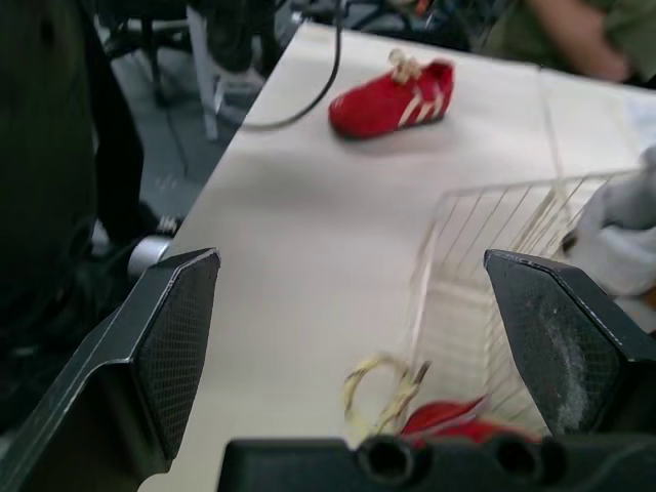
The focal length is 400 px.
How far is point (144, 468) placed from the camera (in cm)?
6.7

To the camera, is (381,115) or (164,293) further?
(381,115)

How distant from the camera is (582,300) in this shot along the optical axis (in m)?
0.069

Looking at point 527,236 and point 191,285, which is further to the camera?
point 527,236

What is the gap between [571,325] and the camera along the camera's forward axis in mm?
70

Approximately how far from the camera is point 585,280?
7.5cm

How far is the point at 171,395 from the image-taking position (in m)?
0.070

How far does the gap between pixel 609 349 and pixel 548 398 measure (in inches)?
0.75

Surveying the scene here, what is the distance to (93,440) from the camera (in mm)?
57

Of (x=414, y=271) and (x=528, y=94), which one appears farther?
(x=528, y=94)

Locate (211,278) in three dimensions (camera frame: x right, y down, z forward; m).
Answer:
(-0.028, 0.008, 0.098)

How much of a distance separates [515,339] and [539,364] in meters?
0.011

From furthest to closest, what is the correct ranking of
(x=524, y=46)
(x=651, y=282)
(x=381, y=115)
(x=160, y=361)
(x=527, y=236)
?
(x=524, y=46) → (x=381, y=115) → (x=527, y=236) → (x=651, y=282) → (x=160, y=361)

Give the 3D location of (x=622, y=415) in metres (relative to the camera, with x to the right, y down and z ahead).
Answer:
(0.047, 0.027, 0.062)

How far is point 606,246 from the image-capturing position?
191mm

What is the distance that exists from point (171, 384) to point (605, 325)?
74mm

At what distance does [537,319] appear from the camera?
0.080m

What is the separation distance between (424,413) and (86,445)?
0.196 metres

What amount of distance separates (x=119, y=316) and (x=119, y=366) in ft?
0.036

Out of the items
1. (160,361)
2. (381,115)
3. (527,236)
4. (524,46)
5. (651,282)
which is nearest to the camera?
(160,361)

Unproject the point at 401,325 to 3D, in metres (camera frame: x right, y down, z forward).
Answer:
(0.058, 0.062, 0.307)

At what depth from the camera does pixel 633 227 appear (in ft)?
0.610
